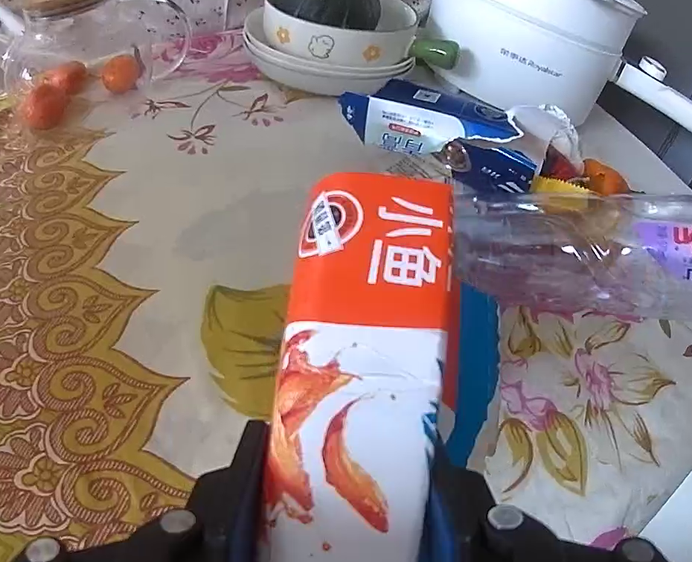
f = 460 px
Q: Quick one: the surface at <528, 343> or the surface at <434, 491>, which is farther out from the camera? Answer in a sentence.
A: My answer is the surface at <528, 343>.
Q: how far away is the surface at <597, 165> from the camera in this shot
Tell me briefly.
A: About 35.9 cm.
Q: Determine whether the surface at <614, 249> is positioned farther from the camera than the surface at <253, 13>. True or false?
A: False.
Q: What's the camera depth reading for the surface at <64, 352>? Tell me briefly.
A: About 20.9 cm from the camera.
